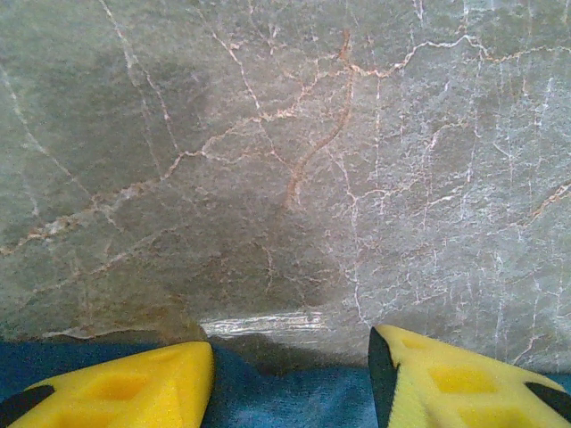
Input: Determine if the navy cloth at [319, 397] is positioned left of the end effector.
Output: no
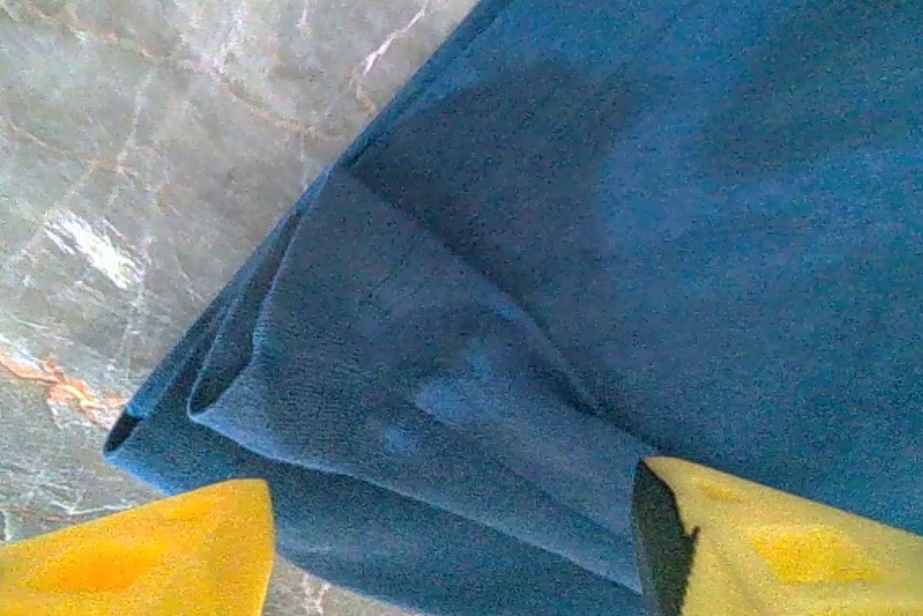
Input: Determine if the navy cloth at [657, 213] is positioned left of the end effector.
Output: no
